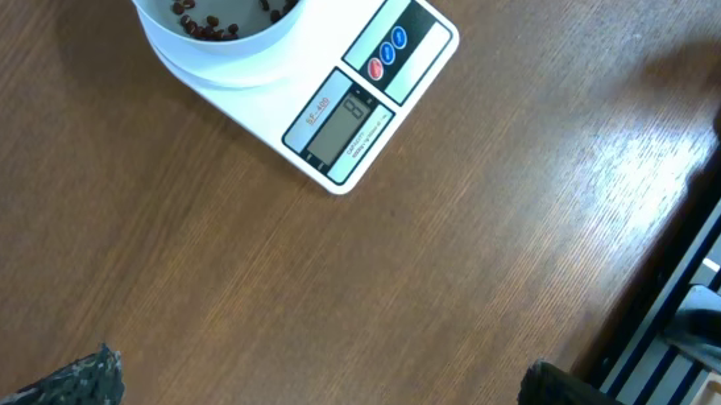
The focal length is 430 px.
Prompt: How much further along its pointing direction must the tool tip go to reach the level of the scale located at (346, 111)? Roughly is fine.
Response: 10 in

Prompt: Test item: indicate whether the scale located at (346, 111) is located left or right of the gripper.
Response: right

